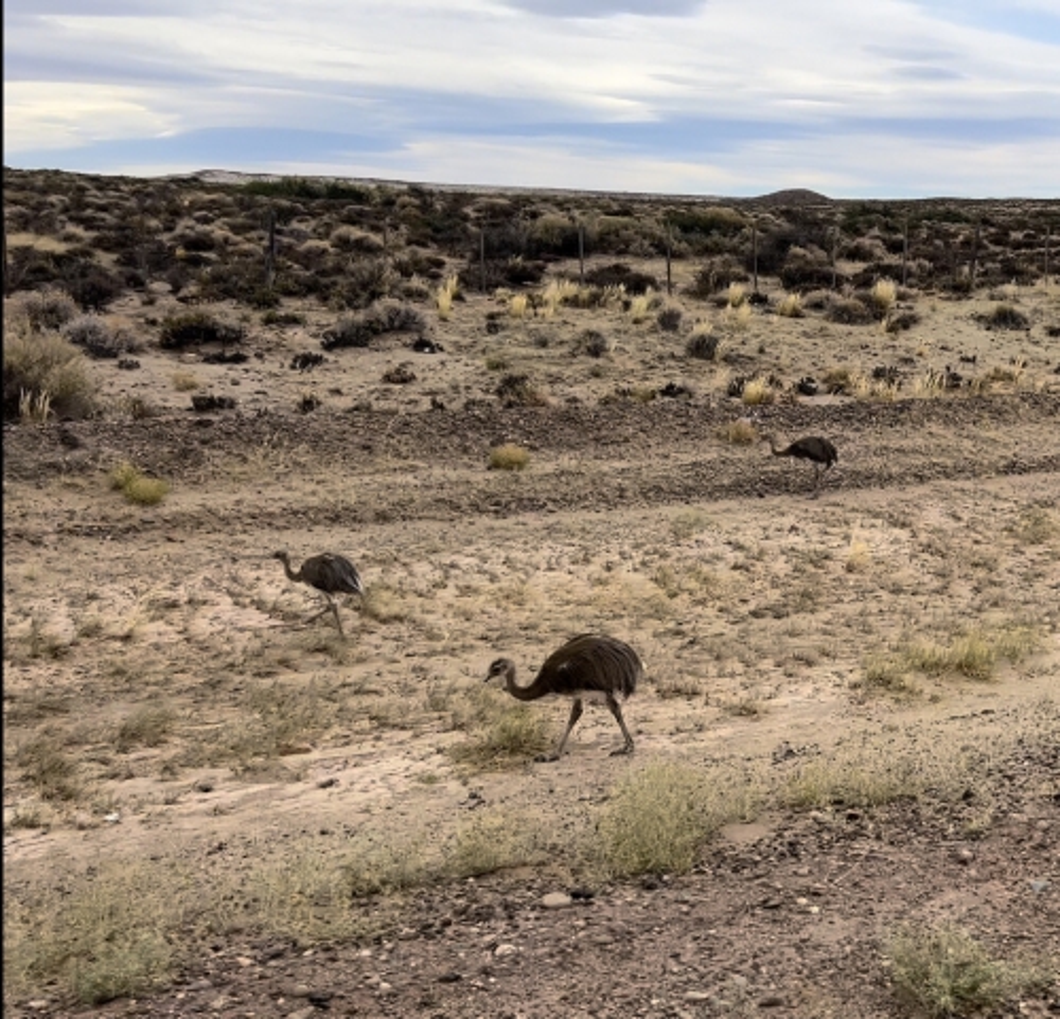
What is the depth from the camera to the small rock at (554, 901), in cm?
581.2
